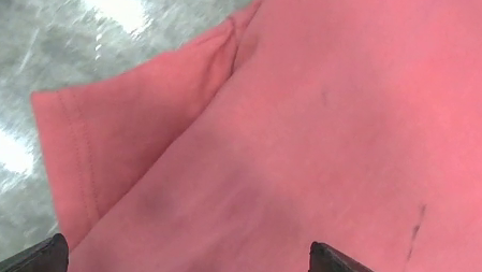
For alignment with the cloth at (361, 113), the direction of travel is right.
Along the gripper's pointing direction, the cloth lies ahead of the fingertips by 106 mm.
